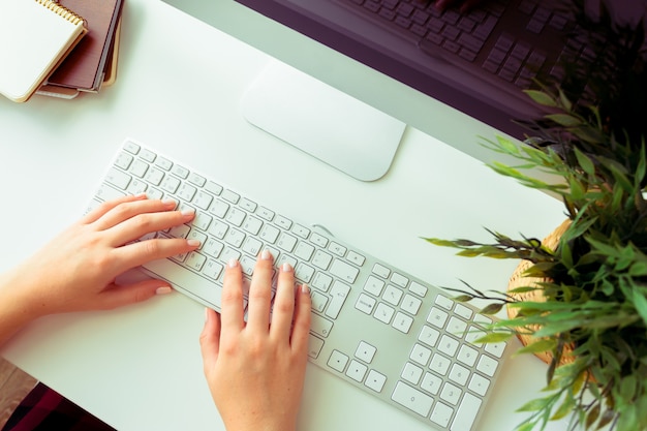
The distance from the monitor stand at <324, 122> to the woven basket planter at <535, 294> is 27 centimetres.
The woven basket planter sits 74 centimetres from the camera.
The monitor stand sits 87 centimetres from the camera.
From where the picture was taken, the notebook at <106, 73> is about 89 centimetres away.
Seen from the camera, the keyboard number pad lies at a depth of 79 centimetres.
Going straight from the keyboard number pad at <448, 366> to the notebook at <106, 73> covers 45 centimetres.
